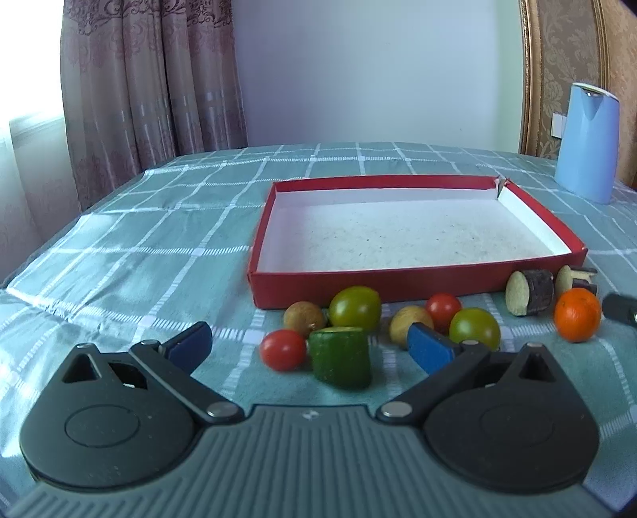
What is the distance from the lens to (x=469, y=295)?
220 mm

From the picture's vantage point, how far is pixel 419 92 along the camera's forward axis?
1.026 metres

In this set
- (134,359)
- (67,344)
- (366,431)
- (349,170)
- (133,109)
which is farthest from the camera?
(133,109)

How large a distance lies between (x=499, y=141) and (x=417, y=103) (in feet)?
1.254

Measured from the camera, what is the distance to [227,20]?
3.463 ft

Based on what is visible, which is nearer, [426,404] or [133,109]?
[426,404]

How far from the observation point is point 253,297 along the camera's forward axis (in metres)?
0.237

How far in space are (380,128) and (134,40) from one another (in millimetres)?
1021

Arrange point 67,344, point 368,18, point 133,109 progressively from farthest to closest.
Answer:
point 368,18, point 133,109, point 67,344

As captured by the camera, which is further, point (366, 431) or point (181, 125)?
point (181, 125)

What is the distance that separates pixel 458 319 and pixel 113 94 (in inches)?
41.95

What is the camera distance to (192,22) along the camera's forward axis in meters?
0.918

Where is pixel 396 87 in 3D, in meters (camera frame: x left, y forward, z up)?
(-0.353, 1.047, 0.677)

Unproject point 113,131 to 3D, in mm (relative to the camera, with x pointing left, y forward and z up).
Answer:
(655, 768, 403)

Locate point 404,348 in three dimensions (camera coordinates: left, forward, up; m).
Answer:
(-0.061, 0.178, -0.062)

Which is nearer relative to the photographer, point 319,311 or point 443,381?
point 443,381

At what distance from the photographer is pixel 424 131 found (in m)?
1.104

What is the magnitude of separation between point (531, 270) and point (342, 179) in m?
0.248

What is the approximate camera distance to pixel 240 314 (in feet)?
0.726

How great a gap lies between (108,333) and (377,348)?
21.4 cm

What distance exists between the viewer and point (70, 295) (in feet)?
0.794

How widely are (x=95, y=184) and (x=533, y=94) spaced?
1.539 meters

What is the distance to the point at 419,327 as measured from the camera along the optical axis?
0.128 m
